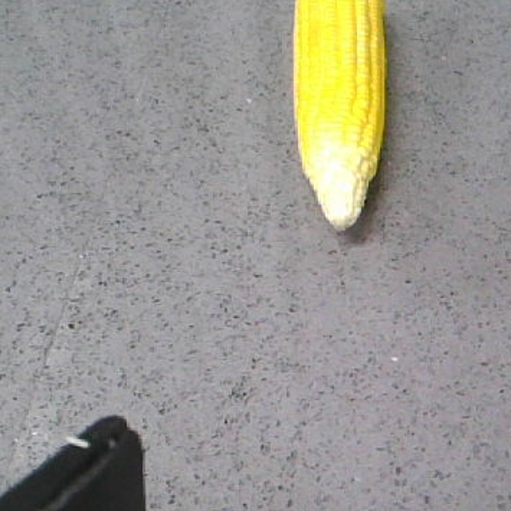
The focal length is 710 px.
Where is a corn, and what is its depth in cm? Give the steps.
Location: (340, 61)
Edge pixels: (294, 93), (383, 93)
Size in pixels = 383 - 294 = 89 px
Actual size ≈ 4.5 cm
Distance = focal length × actual size / size in pixels = 710 × 4.5 / 89 = 35.9 cm
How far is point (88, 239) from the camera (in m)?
0.344
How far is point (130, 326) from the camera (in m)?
0.314
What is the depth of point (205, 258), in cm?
33.7
